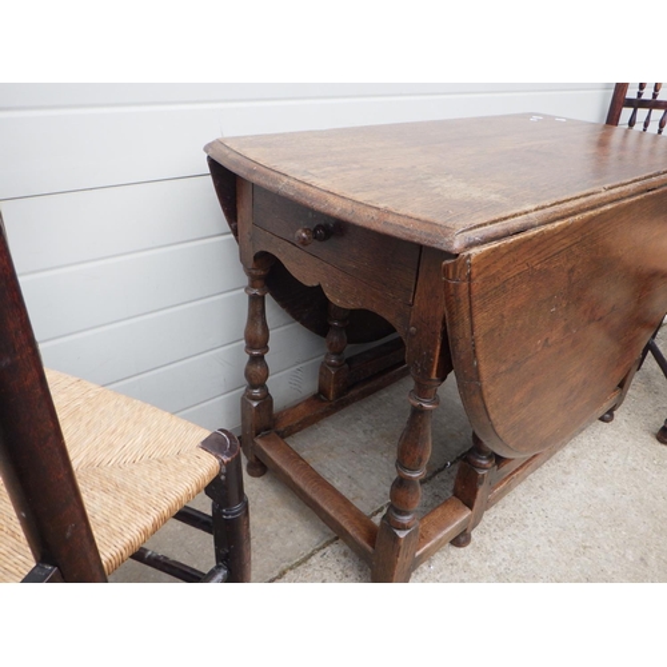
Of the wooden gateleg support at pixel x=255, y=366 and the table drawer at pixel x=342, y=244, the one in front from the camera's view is the table drawer.
